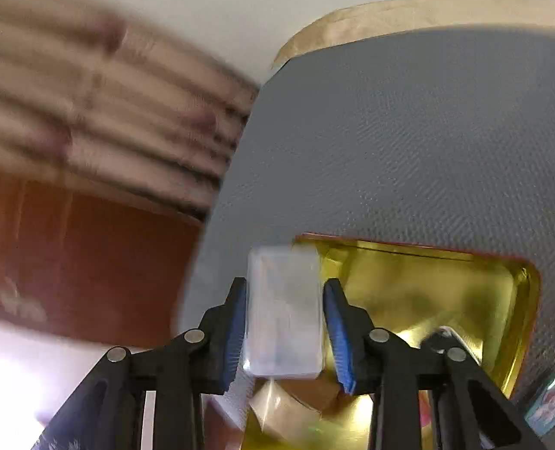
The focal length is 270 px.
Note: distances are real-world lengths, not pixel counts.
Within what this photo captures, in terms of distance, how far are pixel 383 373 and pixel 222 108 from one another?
2.293 feet

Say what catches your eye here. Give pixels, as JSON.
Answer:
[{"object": "clear plastic case", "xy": [283, 313]}]

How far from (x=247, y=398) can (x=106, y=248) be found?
0.570 metres

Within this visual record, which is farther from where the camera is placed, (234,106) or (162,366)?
(234,106)

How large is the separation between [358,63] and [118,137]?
1.786 feet

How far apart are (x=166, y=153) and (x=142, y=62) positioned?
244 millimetres

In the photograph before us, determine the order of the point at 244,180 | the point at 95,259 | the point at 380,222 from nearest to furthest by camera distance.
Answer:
the point at 380,222
the point at 244,180
the point at 95,259

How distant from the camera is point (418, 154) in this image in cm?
18.5

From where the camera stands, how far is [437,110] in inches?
6.93

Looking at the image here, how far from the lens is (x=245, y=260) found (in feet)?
1.037

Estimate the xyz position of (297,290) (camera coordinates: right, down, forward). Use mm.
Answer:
(9, 29, 116)

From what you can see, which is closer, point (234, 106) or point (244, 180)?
point (244, 180)

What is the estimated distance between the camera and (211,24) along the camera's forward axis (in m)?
0.419

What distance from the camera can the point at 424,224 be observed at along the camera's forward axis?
0.557 feet

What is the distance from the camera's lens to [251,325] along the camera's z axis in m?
0.111

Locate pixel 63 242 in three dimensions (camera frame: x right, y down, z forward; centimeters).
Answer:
(-56.7, 4.9, 53.0)

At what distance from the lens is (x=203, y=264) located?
1.292 ft

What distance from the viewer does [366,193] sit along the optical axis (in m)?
0.215
